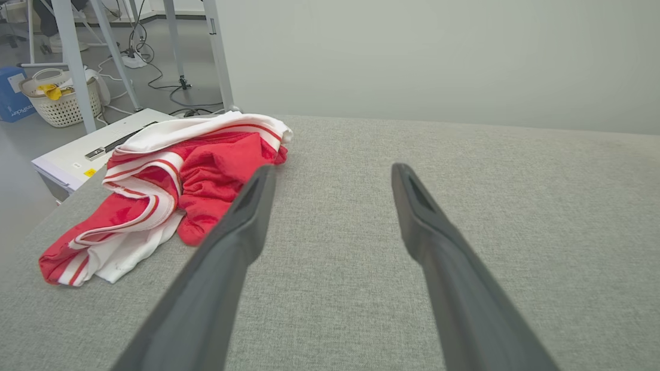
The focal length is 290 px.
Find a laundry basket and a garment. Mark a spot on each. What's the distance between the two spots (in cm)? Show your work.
Laundry basket: pixel (59, 101), depth ≈ 97.9 cm
Garment: pixel (179, 187), depth ≈ 25.6 cm
Difference in the image plane ≈ 81.5 cm
Depth difference = 97.9 - 25.6 = 72.3 cm
Distance = √(difference in the image plane² + depth difference²) = √(81.5² + 72.3²) = 108.9 cm
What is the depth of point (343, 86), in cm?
63.1
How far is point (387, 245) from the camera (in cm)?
24.1
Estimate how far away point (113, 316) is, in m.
0.197
